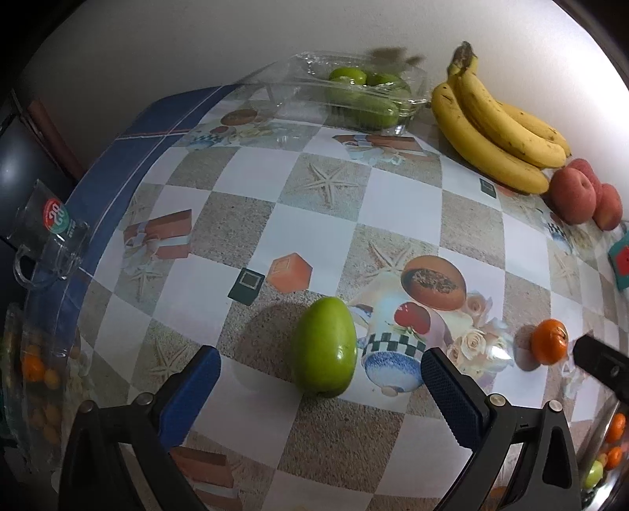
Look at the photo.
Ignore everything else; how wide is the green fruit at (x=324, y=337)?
It's about 3.4 centimeters across.

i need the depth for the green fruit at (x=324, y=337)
The green fruit at (x=324, y=337) sits about 11.9 centimeters away.

